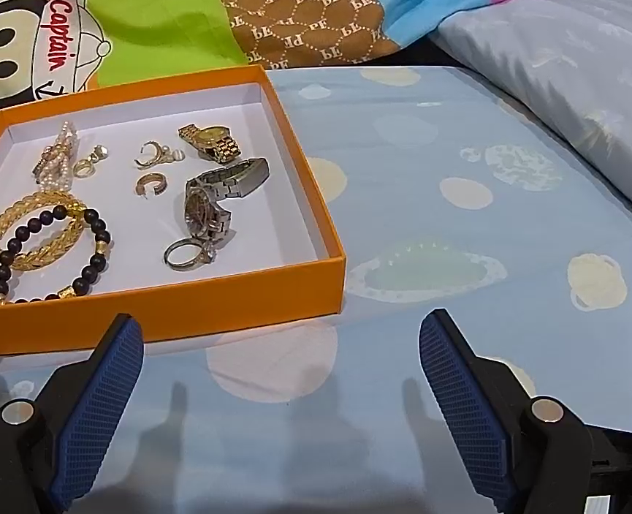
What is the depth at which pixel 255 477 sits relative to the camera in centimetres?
13.6

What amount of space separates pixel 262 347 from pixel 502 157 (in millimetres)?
195

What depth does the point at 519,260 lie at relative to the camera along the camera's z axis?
0.670ft

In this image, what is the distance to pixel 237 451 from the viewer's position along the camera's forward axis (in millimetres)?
143

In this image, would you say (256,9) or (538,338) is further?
(256,9)

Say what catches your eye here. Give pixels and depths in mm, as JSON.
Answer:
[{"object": "light blue cushion", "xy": [461, 224], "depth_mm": 223}]

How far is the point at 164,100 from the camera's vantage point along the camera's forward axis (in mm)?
301

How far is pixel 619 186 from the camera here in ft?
0.777

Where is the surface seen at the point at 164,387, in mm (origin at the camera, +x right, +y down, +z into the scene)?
(-56, 50, 158)

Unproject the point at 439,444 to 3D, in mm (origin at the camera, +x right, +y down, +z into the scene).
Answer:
(43, 65, 144)

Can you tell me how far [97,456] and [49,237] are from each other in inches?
6.95

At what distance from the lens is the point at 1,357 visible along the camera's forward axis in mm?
157

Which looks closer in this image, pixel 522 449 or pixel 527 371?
pixel 522 449

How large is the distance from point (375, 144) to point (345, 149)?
0.067ft

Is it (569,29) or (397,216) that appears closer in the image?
(397,216)

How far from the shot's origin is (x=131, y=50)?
0.390m

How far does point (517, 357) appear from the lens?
0.167 m

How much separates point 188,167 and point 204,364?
0.140m
